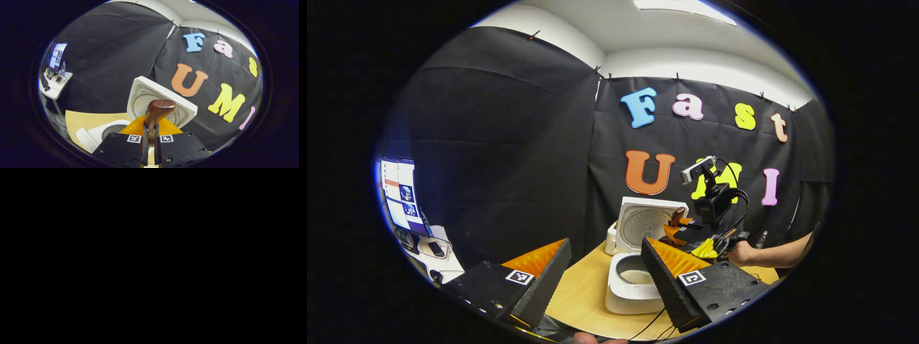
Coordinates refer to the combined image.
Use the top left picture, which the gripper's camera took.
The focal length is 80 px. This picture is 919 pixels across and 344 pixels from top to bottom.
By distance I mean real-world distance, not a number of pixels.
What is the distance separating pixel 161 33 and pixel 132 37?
0.358 meters

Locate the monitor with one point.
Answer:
[56, 56]

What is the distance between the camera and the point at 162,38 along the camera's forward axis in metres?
0.746

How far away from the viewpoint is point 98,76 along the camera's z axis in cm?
80.2

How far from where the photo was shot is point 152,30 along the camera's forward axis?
2.097 feet

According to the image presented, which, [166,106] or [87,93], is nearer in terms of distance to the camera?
[166,106]

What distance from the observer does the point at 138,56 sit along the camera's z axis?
723 mm

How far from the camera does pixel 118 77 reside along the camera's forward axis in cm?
79.2

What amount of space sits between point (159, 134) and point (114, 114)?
0.564 m

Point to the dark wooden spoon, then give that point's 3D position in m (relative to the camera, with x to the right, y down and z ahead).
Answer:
(159, 111), at (0.010, 0.030, 0.075)

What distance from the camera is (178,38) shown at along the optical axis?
2.274 ft

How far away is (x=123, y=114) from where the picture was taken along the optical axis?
0.561 meters

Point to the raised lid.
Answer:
(163, 98)

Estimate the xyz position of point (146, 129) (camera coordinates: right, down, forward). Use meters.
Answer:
(-0.005, 0.071, 0.091)

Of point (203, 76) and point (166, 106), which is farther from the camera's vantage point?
point (203, 76)

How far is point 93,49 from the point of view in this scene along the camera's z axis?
0.601 metres

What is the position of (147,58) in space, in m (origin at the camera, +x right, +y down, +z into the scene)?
(-0.024, -0.334, 0.765)

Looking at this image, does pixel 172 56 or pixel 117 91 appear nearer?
pixel 172 56

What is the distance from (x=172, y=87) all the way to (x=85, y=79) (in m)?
1.014

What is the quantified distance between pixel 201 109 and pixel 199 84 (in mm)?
249
